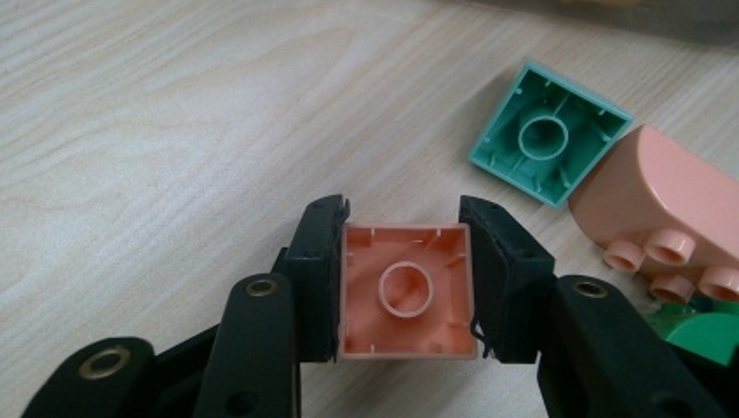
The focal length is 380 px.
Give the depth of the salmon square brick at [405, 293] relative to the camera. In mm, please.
roughly 90 mm
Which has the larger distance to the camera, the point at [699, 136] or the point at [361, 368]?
the point at [699, 136]
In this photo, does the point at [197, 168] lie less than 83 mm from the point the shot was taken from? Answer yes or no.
no
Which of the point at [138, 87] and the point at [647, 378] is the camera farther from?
the point at [138, 87]
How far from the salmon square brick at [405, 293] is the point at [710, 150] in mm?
roughly 128 mm
